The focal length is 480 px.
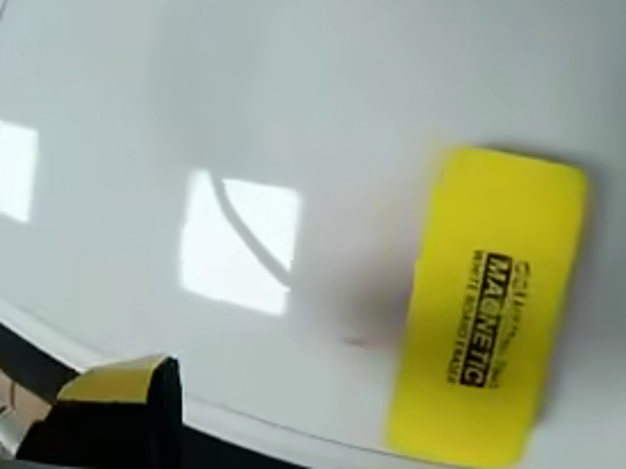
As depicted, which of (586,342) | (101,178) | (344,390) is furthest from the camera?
(101,178)

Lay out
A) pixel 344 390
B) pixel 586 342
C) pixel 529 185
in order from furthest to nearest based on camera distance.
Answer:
pixel 344 390
pixel 586 342
pixel 529 185

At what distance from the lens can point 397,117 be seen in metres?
0.172

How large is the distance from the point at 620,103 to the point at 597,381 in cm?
11.1

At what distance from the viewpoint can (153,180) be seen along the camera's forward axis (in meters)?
0.206

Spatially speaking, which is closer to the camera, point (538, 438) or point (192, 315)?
point (538, 438)

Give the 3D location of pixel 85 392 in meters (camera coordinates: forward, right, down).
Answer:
(0.085, -0.047, 0.032)

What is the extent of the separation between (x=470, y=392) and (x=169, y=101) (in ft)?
0.547

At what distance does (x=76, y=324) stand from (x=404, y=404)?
17.3 cm

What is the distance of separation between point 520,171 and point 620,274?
0.209ft

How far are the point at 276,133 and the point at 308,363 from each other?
3.62 inches

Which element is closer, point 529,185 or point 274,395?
point 529,185

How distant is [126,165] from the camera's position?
21.0 centimetres

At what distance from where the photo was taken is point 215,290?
20.1 cm

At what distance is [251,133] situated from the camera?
7.49 inches

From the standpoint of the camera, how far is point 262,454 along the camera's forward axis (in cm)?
20.7

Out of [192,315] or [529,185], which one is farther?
[192,315]

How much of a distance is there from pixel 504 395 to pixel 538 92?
0.110 metres

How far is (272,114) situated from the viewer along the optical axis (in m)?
0.187

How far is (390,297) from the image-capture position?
0.589 ft

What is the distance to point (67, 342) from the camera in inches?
9.22

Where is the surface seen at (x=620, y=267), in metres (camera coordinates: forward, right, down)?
(0.153, 0.112, 0.016)

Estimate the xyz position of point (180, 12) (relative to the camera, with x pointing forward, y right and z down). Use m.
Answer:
(0.197, -0.065, -0.095)
